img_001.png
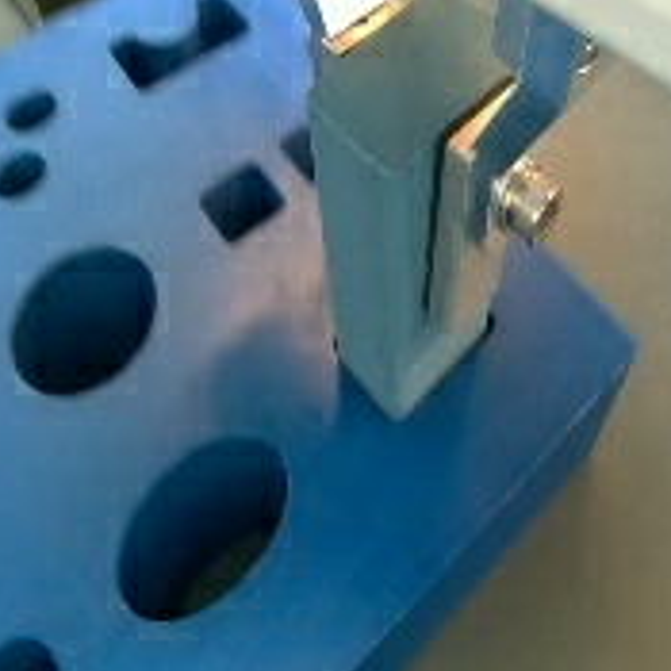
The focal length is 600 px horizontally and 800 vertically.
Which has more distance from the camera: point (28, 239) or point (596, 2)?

point (28, 239)

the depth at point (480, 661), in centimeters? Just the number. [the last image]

17.6

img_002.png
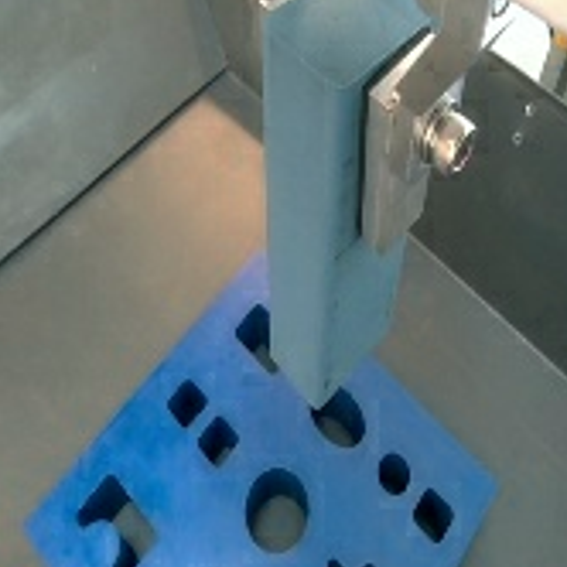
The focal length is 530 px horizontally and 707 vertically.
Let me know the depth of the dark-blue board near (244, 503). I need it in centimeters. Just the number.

35.7

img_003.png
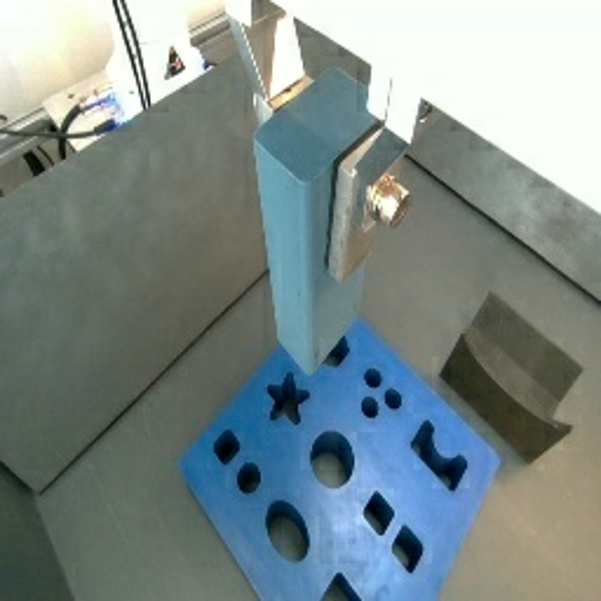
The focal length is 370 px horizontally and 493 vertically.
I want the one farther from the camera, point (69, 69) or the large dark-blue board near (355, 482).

point (69, 69)

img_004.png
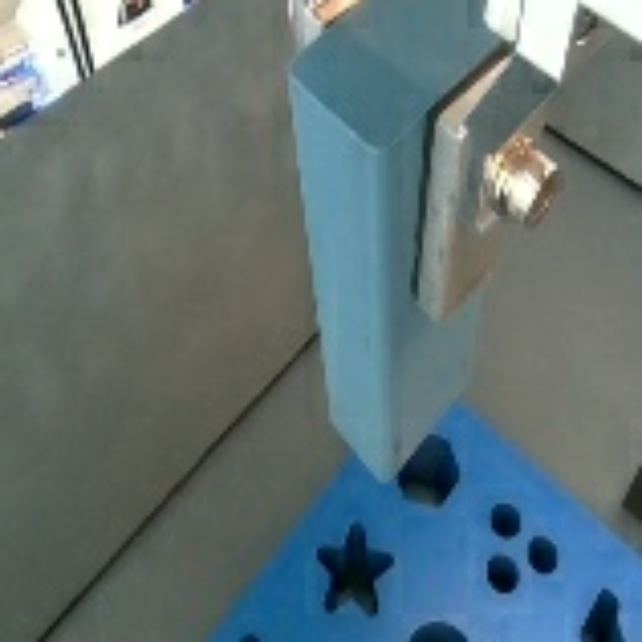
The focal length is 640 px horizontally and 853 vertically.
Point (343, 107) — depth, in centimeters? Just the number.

11.7

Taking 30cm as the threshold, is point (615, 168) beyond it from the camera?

Yes.

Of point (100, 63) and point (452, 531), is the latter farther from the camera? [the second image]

No.

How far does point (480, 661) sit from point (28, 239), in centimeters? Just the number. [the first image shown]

17.2

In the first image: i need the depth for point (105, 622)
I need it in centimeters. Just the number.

13.9

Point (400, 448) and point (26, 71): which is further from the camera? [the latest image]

point (26, 71)

